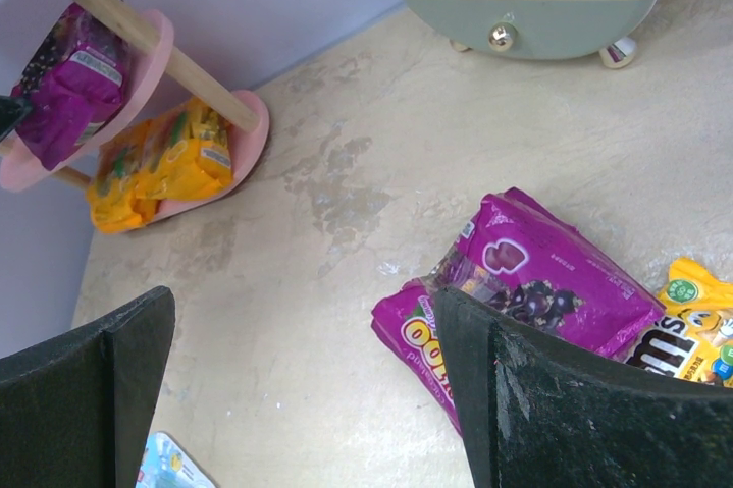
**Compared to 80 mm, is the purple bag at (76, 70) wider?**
Yes

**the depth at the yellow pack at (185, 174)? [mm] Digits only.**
550

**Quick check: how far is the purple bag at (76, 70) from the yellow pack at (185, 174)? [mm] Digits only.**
162

